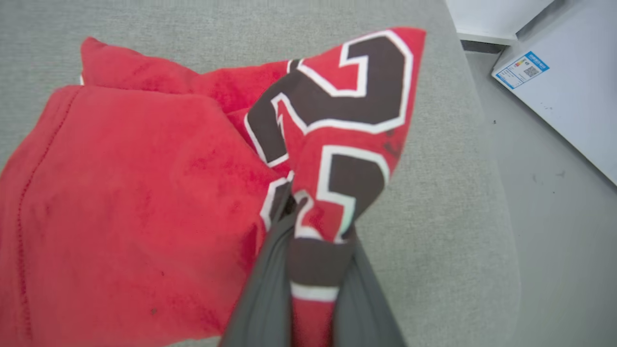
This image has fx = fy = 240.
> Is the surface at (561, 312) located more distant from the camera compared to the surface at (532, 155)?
no
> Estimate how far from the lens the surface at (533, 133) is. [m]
0.707 meters
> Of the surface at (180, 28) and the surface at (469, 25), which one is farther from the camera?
the surface at (469, 25)
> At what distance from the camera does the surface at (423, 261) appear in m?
0.174 meters
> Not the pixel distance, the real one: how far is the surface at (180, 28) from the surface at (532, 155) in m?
0.930 meters
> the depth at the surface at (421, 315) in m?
0.163 meters
